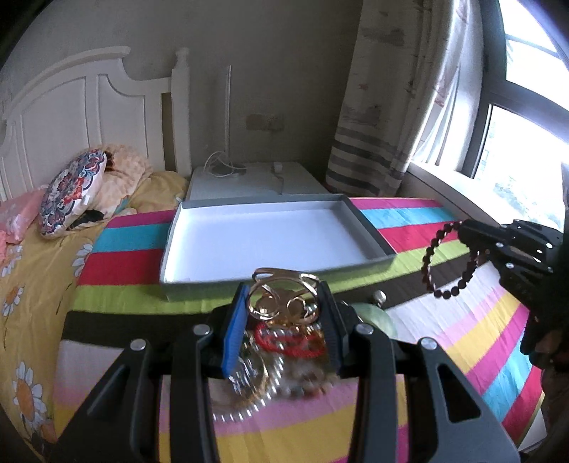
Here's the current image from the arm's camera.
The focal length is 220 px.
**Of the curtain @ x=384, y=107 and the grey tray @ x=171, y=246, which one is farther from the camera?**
the curtain

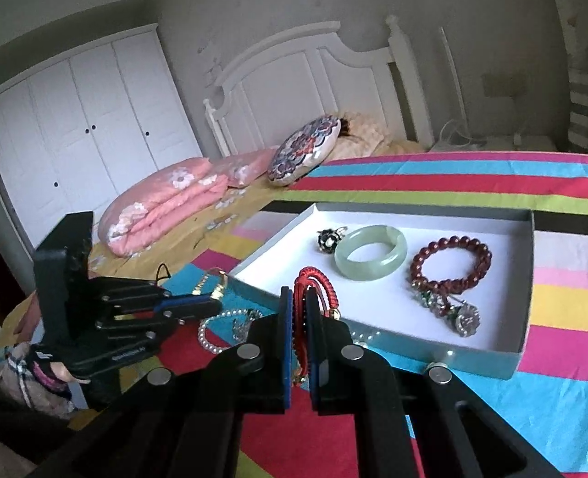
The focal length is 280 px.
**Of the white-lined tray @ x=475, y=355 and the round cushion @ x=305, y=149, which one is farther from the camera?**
the round cushion

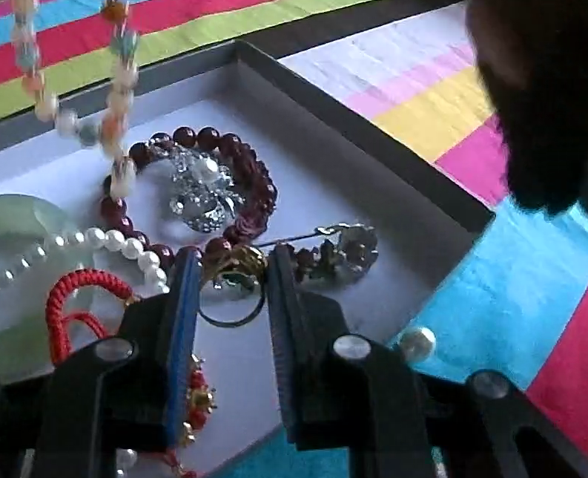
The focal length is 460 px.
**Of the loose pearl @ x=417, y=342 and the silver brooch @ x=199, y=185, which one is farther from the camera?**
the silver brooch

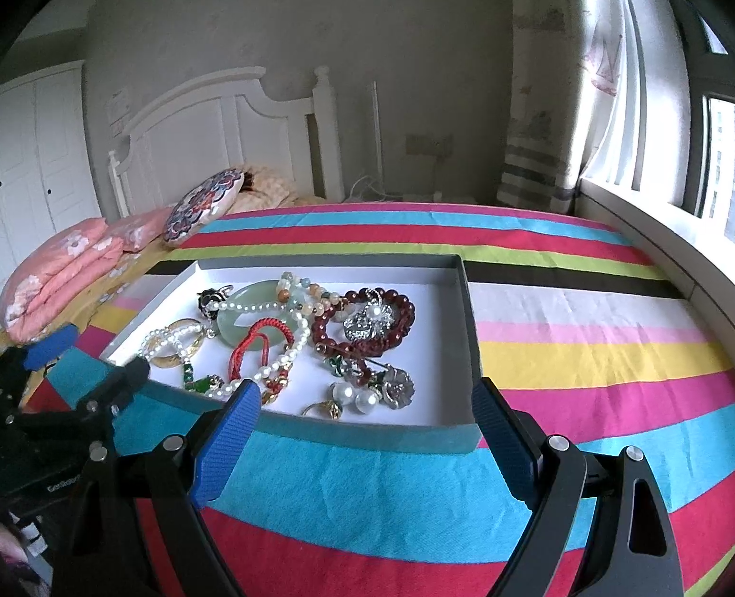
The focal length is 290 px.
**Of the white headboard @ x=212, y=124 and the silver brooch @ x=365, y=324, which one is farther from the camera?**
the white headboard

